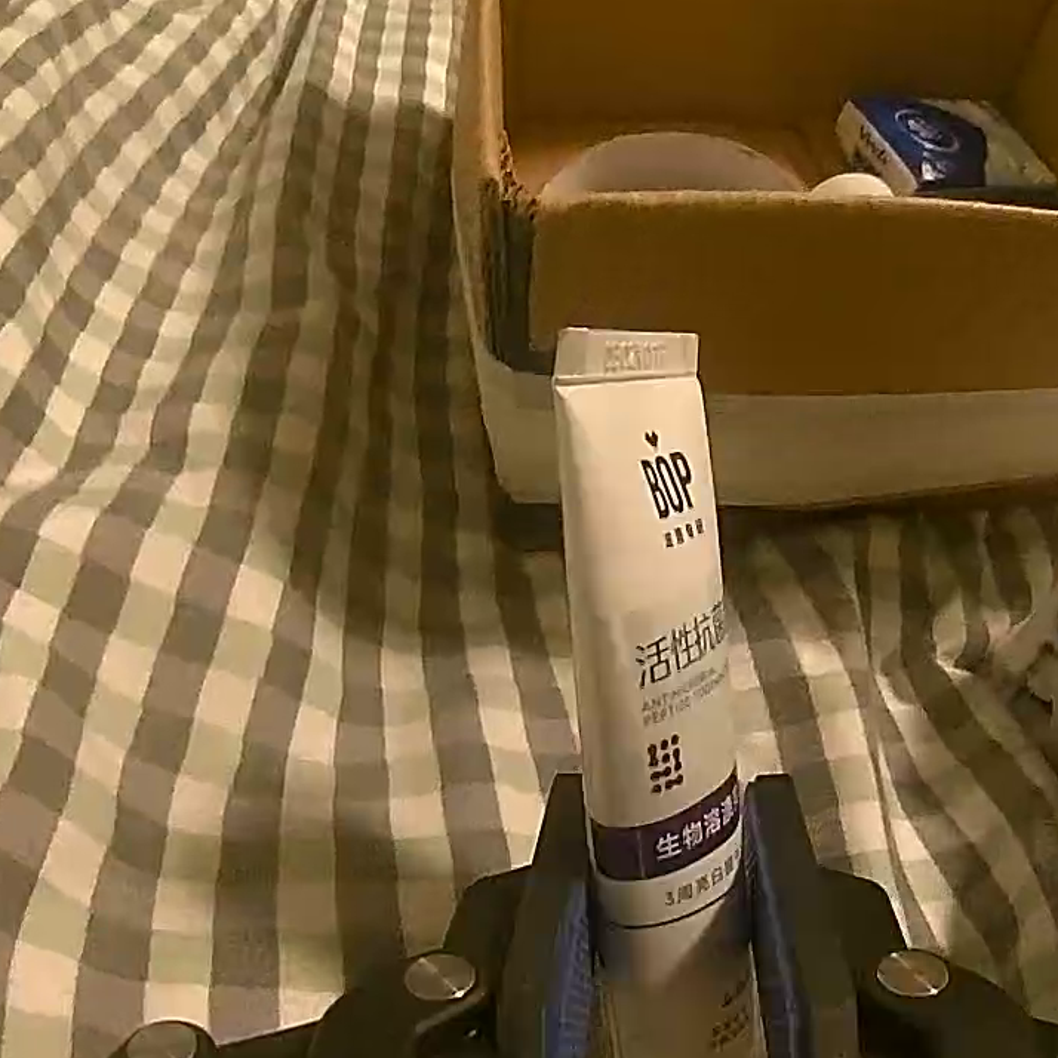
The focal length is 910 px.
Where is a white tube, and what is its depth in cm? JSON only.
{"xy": [639, 498], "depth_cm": 9.0}
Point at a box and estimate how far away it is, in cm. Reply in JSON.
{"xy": [910, 344], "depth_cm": 16.7}
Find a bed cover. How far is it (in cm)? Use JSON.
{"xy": [37, 631], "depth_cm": 12.3}
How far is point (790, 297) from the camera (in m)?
0.152
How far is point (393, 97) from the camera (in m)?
0.279
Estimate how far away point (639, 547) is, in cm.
9.0
